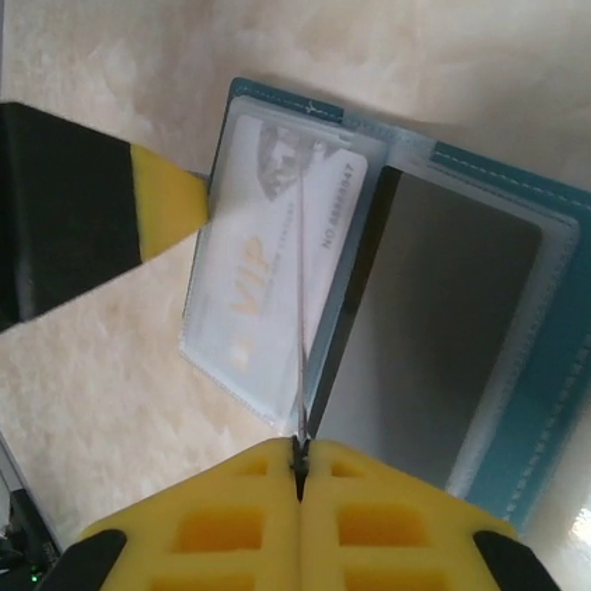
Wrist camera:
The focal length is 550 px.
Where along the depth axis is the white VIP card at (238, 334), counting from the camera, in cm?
The depth is 18.4 centimetres.

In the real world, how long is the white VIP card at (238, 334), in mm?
91 millimetres.

